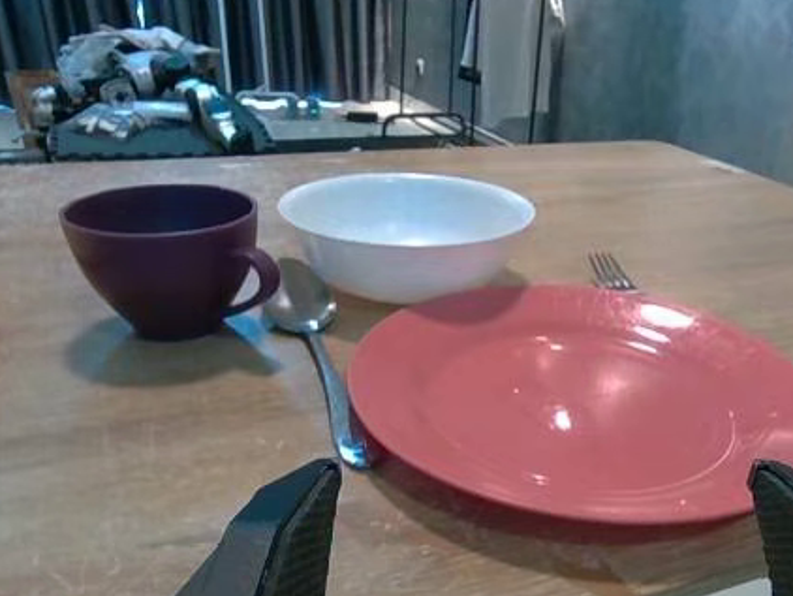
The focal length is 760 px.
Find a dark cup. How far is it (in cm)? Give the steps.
Position in the image: (166, 252)
Opposite edges: (93, 283), (257, 227)
Size in pixels = sqrt((257 - 93)^2 + (283 - 227)^2) = 173 px
Real size: about 8.4 cm
Distance from the camera = focal length * real size / size in pixels = 760 * 8.4 / 173 = 36.9 cm
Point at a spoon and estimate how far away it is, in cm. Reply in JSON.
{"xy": [303, 309], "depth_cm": 42.3}
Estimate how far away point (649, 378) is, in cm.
37.9
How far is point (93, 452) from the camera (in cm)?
31.5
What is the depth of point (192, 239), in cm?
36.3
